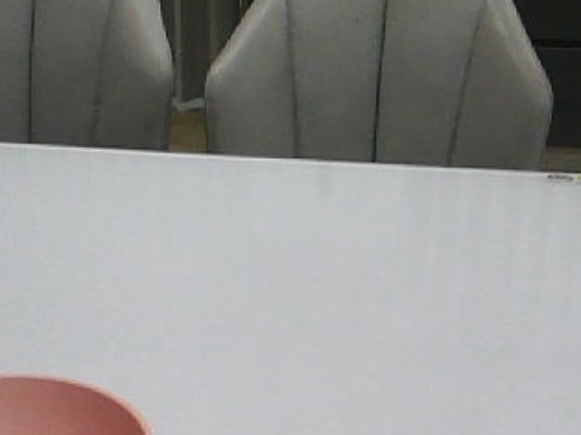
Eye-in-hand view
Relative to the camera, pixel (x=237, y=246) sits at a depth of 2.3 feet.
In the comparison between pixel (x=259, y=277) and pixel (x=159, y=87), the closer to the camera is pixel (x=259, y=277).
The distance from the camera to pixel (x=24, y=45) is 4.6 feet.
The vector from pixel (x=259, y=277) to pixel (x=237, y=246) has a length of 0.2 feet.
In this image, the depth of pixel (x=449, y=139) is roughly 4.2 feet.
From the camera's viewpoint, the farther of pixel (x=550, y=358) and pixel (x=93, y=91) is pixel (x=93, y=91).
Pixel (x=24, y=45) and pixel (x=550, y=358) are 3.5 feet apart.
